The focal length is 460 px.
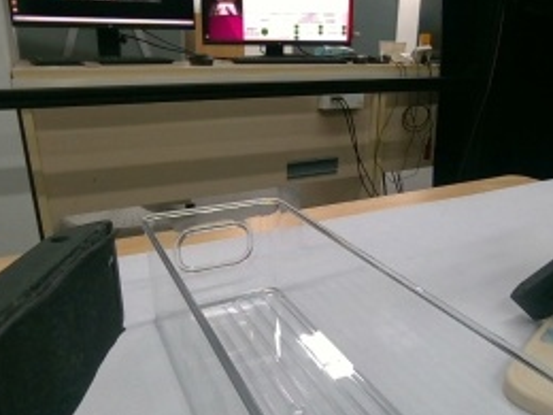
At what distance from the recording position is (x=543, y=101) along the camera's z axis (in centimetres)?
149.6

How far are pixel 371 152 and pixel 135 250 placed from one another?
147.0 cm

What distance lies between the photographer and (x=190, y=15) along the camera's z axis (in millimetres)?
1747

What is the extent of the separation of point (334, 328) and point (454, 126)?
1.425m

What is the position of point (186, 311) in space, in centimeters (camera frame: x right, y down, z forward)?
(-4.0, 4.6, 20.5)

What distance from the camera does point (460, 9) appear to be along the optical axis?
4.601 ft

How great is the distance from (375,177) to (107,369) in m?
1.673

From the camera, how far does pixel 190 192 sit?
1.569m

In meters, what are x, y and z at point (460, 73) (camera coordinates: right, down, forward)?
(0.598, -0.436, 1.479)

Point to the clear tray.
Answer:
(307, 360)

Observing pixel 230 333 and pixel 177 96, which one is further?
pixel 177 96

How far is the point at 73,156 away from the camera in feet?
4.504

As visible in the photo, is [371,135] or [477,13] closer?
[477,13]

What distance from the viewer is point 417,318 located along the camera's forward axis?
0.764ft

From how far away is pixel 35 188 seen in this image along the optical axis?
1.349 m

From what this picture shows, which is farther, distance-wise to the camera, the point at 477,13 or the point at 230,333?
the point at 477,13

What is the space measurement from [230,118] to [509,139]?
948 mm

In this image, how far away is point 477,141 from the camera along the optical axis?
4.966ft
